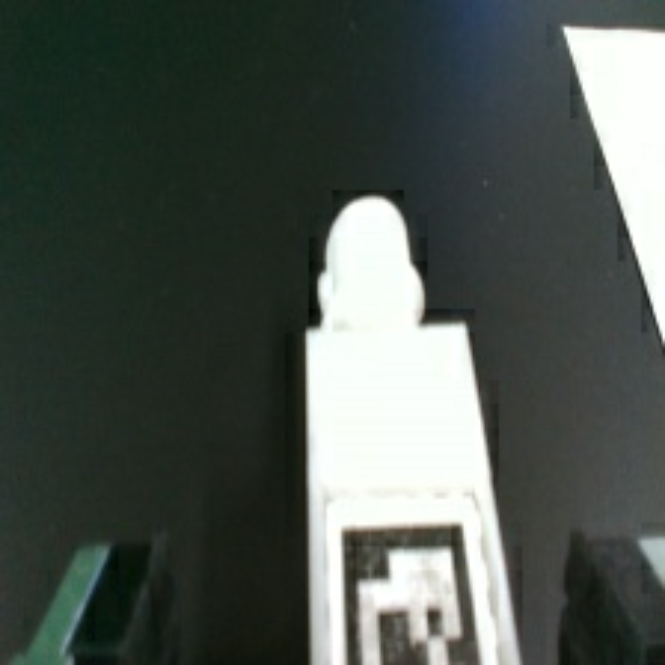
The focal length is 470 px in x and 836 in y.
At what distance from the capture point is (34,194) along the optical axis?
0.138 m

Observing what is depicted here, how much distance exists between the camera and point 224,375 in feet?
0.386

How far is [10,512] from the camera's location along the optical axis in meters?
0.103

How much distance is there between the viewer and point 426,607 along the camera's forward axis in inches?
2.72

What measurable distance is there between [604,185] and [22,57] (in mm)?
195

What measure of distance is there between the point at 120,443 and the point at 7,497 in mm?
24

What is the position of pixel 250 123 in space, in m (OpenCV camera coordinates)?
(-0.028, -0.037, 0.153)

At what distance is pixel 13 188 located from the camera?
138mm

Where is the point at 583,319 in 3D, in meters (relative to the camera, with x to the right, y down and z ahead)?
(0.068, -0.001, 0.130)

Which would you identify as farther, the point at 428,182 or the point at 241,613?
the point at 428,182

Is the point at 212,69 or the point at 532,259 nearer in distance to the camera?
the point at 532,259

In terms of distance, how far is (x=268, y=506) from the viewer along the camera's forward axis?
10.6 cm

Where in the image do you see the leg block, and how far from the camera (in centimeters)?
(387,446), 7.8 centimeters

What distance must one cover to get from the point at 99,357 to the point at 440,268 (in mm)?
92

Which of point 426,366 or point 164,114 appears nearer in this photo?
point 426,366

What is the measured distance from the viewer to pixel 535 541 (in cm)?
10.6

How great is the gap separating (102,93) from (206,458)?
89mm

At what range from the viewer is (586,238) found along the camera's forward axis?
5.55 inches
